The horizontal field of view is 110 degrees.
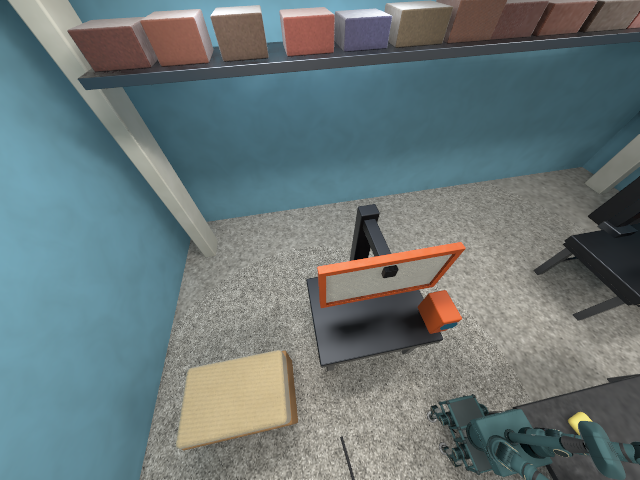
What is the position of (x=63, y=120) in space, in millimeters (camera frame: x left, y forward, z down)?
(2282, 2000, -1063)

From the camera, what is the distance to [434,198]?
4518 mm

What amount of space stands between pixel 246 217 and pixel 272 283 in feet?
5.111

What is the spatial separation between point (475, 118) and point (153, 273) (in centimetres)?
525.6

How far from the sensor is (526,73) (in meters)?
3.209

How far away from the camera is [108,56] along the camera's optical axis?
1.516 metres

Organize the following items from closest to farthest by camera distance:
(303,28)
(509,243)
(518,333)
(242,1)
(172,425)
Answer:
1. (303,28)
2. (242,1)
3. (172,425)
4. (518,333)
5. (509,243)

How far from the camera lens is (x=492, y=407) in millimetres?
2461

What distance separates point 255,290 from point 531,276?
418.7cm

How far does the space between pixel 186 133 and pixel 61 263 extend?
2030 millimetres

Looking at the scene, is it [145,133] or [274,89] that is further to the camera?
[274,89]

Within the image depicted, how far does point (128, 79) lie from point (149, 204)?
6.099ft

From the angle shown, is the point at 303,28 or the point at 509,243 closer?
the point at 303,28

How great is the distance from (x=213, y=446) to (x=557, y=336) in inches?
168.58

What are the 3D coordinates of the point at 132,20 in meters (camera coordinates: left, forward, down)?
(1.290, 1.546, -1.510)

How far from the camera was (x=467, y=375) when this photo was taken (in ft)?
8.691

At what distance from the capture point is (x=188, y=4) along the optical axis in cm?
212.8

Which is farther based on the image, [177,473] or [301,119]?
[301,119]

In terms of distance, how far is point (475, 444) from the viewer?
1900mm

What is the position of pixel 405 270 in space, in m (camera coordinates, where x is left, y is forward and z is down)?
(-0.649, 1.706, 0.231)

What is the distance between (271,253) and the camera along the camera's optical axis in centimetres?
378.3

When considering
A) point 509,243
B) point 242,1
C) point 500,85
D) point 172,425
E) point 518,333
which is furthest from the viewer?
point 509,243

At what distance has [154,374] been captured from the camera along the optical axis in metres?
2.605
